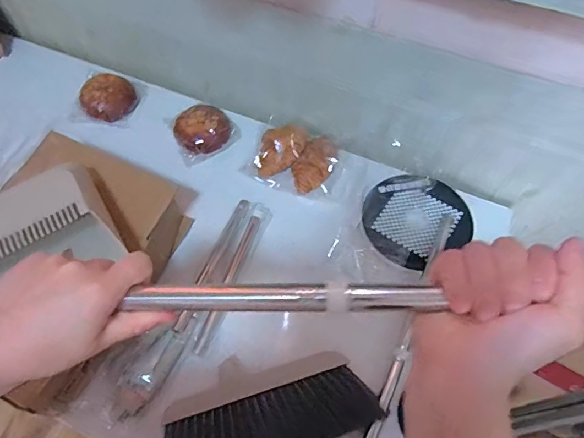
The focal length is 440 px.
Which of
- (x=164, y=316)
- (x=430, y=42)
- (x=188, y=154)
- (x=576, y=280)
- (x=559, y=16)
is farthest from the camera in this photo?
(x=188, y=154)

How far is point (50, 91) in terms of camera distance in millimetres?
988

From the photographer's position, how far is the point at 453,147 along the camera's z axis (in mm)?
741

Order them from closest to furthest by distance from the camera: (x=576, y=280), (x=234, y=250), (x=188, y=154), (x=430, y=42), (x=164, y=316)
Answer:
1. (x=576, y=280)
2. (x=164, y=316)
3. (x=430, y=42)
4. (x=234, y=250)
5. (x=188, y=154)

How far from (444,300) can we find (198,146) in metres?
0.609

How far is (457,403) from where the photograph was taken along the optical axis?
0.829 ft

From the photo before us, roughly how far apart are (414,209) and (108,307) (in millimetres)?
591

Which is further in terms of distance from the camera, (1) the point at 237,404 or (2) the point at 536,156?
(2) the point at 536,156

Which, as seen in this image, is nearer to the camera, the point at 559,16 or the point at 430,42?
the point at 559,16

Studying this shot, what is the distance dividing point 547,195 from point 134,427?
72.1 centimetres

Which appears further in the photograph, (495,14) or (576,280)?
(495,14)

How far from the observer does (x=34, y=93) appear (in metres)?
0.974

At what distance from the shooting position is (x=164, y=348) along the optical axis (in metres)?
0.622

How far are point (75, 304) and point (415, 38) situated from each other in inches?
22.48

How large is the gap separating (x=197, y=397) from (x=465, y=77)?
603 mm

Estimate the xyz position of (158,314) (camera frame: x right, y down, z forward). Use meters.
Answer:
(-0.092, 0.066, 0.296)

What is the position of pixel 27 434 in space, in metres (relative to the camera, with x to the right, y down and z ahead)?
(-0.334, 0.272, 0.536)

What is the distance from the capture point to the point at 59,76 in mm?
981

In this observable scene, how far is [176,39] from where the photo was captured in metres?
0.813

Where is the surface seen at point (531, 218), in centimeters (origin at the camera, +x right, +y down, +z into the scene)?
(41.8, -0.1, 78.6)

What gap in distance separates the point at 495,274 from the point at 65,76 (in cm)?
103.2

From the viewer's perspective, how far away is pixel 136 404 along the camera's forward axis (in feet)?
1.924

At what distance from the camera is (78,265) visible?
27.8 centimetres
